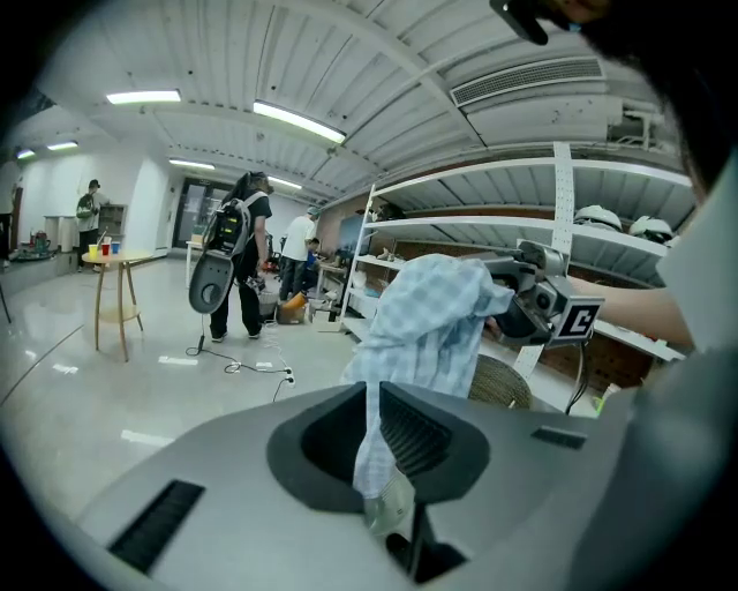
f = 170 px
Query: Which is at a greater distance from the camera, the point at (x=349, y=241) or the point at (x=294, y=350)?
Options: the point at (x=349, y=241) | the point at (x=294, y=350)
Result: the point at (x=349, y=241)
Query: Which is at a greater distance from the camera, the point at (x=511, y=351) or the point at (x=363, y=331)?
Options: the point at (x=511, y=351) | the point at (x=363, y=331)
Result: the point at (x=363, y=331)
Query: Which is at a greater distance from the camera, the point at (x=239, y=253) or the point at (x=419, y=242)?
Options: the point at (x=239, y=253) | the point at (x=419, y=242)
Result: the point at (x=419, y=242)
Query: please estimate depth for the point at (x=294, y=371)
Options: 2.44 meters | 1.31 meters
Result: 1.31 meters
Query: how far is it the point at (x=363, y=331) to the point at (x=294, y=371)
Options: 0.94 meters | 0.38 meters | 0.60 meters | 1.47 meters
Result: 0.94 meters
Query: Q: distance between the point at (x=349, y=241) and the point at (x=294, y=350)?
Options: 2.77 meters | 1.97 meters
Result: 1.97 meters
